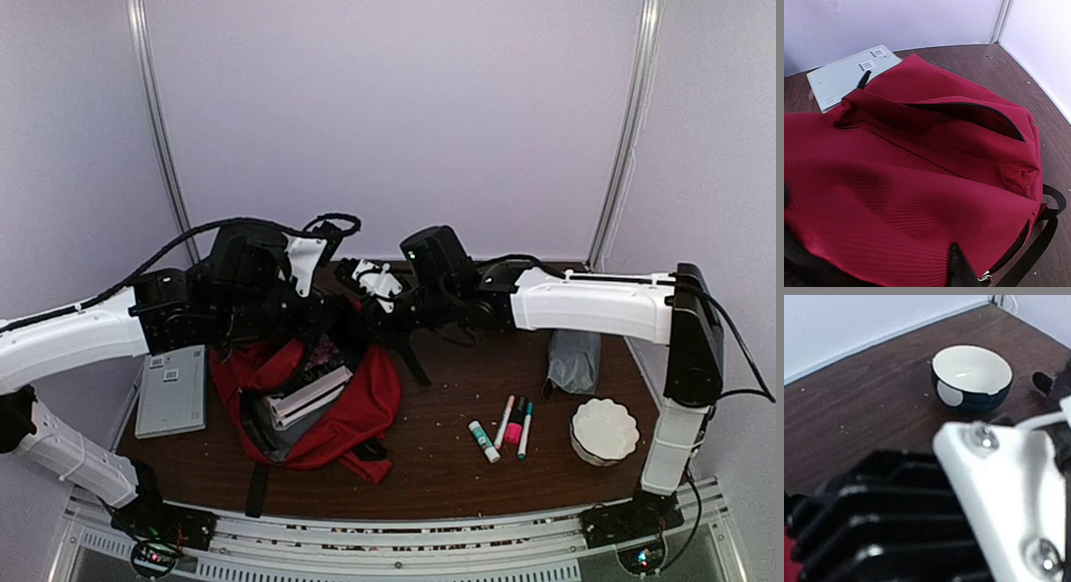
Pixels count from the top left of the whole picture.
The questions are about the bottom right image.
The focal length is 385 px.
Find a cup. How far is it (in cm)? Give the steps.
Position in the image: (971, 378)
Edges: (931, 372), (1010, 385)
Size in pixels = √((1010 − 931)² + (385 − 372)²) = 80 px
Physical size ≈ 10.7 cm
Depth = focal length × physical size ÷ size in pixels = 385 × 10.7 ÷ 80 = 51.5 cm
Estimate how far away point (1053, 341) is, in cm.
67.3
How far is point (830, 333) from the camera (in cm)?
59.9
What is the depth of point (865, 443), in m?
0.503
